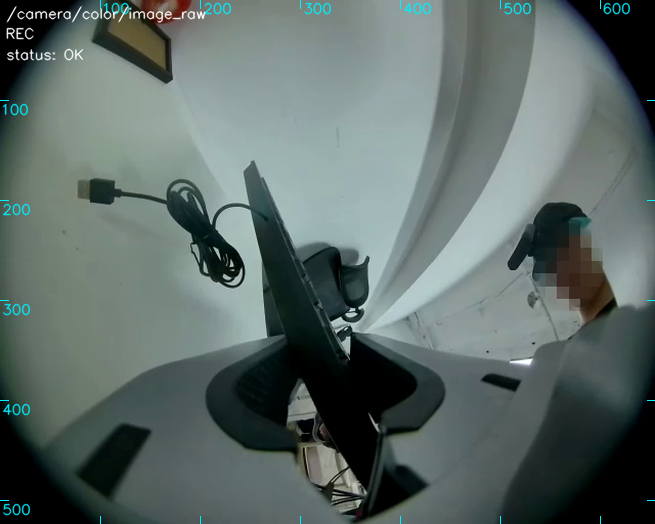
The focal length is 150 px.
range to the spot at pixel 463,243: 66.3 cm
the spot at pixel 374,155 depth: 36.4 cm
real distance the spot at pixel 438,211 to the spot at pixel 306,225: 64.9 cm
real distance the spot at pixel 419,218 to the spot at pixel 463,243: 29.9 cm
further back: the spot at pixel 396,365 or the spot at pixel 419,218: The spot at pixel 419,218
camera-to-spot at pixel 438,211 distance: 65.6 cm
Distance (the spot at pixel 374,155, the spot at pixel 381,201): 18.2 cm
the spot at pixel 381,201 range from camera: 51.7 cm
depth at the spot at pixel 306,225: 51.6 cm
